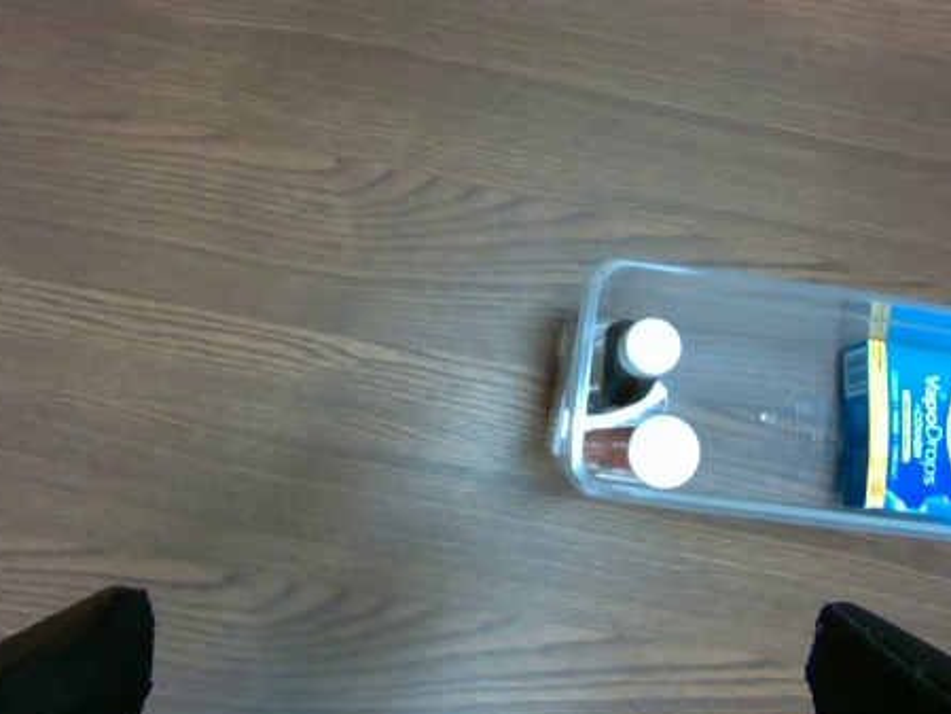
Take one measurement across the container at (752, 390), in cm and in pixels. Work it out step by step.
Physical size ≈ 14.1 cm
Edges: (825, 525), (858, 290)
Apparent size = √((858 − 825)² + (525 − 290)²) = 237 px
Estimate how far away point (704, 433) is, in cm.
47.7
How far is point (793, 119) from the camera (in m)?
0.51
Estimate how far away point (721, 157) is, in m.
0.51
